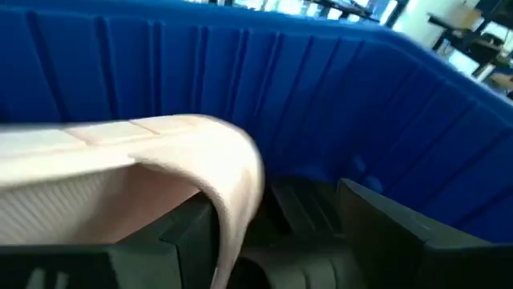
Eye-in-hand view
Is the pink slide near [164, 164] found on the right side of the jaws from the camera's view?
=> No
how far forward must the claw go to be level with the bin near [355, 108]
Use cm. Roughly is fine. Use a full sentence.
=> In the gripper's forward direction, the gap from the tips to the bin near [355, 108] measures 23 cm.
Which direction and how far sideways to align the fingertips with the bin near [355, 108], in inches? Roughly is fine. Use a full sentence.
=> The lateral move that lines the hand up with the bin near [355, 108] is 4 in right.
